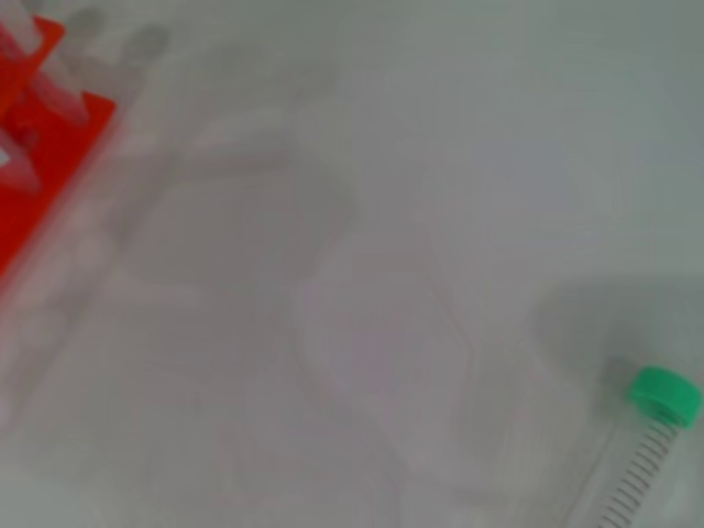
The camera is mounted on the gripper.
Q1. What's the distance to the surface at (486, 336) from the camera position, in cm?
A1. 25.6 cm

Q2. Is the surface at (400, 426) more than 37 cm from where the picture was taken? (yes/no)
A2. No

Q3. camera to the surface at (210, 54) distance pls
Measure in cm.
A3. 33.0 cm

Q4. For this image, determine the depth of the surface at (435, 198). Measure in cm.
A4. 28.4 cm

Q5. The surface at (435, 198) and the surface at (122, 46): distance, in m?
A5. 0.179 m

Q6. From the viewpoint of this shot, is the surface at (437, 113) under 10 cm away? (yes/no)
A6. No

